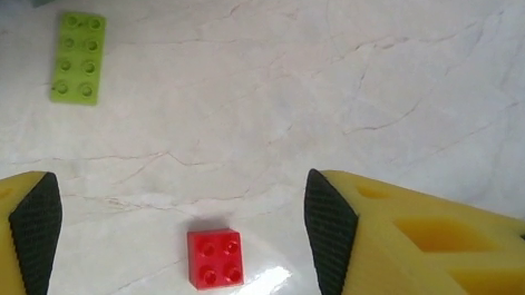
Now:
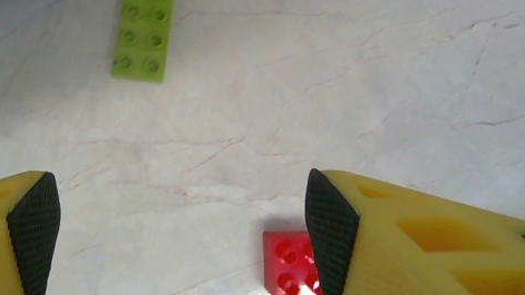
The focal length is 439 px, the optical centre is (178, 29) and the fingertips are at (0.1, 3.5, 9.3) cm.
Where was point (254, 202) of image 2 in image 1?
[179, 206]
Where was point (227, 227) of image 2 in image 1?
[156, 230]
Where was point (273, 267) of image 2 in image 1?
[196, 263]
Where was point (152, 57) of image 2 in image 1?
[86, 83]
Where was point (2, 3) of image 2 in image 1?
out of view
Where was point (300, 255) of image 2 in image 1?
[219, 250]
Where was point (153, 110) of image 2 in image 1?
[88, 130]
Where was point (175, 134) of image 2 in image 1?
[108, 150]
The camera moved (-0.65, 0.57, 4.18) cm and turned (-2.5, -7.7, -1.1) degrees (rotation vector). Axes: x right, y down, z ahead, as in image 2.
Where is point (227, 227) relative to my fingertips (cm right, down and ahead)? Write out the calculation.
Same point in image 1: (156, 230)
Lens distortion: small
With the camera's turn undone = (156, 230) rotated by (2.5, 7.7, 1.1) degrees = (211, 208)
Shift in y = 208 - 227 = -19 px
Pixels from centre = 208 - 29 = 179 px
Depth = (focal length · move down - pixels from centre · move ahead) / shift = (439 · 0.57 - 179 · 4.18) / (-19) = (250.23 - 748.22) / (-19) = -497.99 / (-19) = 26.2 cm
Right of the camera = (x - centre x) · depth / focal length = (227 - 178) · 26.2 / 439 = 2.9 cm
Down from the camera = (y - centre y) · depth / focal length = (227 - 29) · 26.2 / 439 = 11.8 cm
Offset = (right, down, depth) - fingertips = (2.9, 11.8, 26.2) - (0.1, 3.5, 9.3) = (2.8, 8.3, 16.9) cm
Between the fingers? no
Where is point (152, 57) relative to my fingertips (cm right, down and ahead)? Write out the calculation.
Same point in image 1: (86, 83)
Lens distortion: small
With the camera's turn undone = (86, 83) rotated by (2.5, 7.7, 1.1) degrees = (146, 62)
Shift in x = 146 - 152 = -6 px, too small to triangulate
Depth ≈ 26.6 cm
Right of the camera = (x - centre x) · depth / focal length = (152 - 178) · 26.6 / 439 = -1.6 cm
Down from the camera = (y - centre y) · depth / focal length = (57 - 29) · 26.6 / 439 = 1.7 cm
Offset = (right, down, depth) - fingertips = (-1.6, 1.7, 26.6) - (0.1, 3.5, 9.3) = (-1.7, -1.8, 17.3) cm
Between the fingers? no
